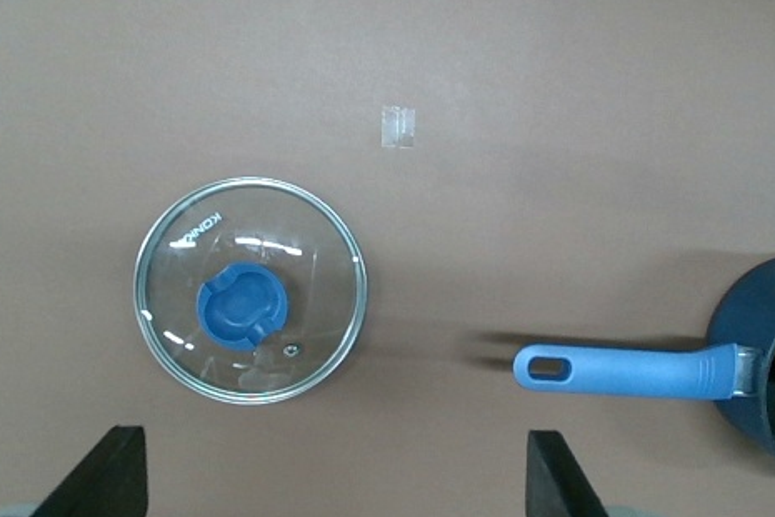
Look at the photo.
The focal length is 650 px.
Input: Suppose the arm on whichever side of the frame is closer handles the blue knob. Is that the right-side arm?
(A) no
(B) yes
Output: A
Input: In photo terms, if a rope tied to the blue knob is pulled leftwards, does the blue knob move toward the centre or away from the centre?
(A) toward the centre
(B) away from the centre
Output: B
